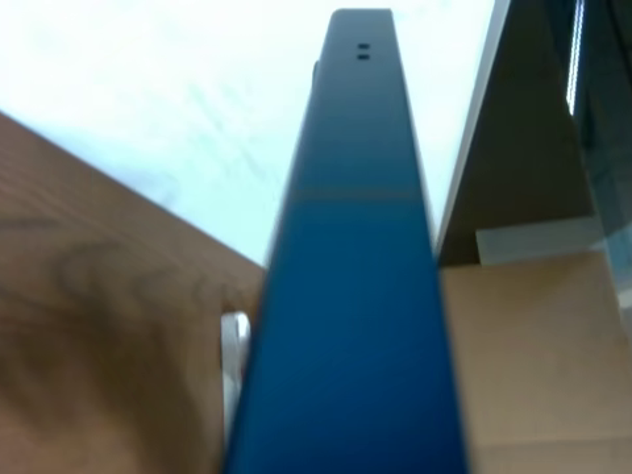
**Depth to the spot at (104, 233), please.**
0.429 meters

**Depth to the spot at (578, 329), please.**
0.908 meters

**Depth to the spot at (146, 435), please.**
0.454 meters

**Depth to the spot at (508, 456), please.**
0.893 meters

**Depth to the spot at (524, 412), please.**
0.902 meters

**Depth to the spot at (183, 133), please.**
0.380 meters

